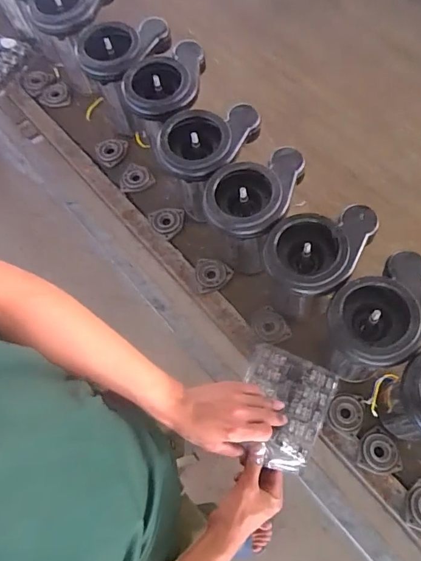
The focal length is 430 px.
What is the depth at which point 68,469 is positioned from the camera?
0.368 m

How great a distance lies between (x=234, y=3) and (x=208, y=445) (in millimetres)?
1119

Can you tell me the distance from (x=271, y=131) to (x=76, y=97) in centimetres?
45.3

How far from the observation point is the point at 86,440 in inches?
16.14

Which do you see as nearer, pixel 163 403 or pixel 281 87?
pixel 163 403

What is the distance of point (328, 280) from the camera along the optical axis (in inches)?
21.72

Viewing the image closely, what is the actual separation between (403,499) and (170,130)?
0.671m

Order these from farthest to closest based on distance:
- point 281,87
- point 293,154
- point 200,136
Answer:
1. point 281,87
2. point 200,136
3. point 293,154

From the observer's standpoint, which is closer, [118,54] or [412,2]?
[118,54]

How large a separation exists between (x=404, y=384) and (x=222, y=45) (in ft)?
2.989

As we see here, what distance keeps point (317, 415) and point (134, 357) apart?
293mm

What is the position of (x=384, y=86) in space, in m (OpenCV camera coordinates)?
(0.380, -0.418, 0.916)

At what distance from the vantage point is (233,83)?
96.7 cm

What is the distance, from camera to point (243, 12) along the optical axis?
3.681 ft

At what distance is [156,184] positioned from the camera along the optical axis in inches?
34.89

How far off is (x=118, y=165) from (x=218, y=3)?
58.4 cm

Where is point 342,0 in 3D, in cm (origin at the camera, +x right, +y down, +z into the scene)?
(31.3, -65.4, 101.1)

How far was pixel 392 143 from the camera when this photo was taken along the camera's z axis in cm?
85.6

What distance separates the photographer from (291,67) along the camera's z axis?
96.4 centimetres

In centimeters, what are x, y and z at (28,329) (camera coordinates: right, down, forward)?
(-18.4, 5.2, 45.2)

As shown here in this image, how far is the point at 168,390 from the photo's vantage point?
548mm

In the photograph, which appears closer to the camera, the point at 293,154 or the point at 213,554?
the point at 213,554

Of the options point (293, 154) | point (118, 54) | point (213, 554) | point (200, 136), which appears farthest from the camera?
point (118, 54)
